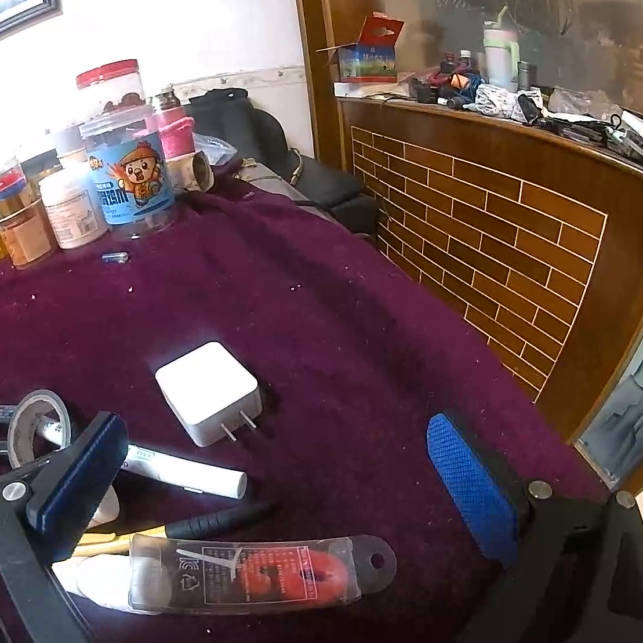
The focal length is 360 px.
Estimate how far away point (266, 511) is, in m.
0.15
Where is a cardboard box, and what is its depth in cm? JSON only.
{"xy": [367, 61], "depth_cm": 91.1}
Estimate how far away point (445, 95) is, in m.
0.73
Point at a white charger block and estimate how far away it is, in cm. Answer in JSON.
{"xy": [206, 385], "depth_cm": 18.9}
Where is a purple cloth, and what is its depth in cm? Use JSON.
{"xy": [353, 354], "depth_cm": 22.4}
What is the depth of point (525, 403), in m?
0.17
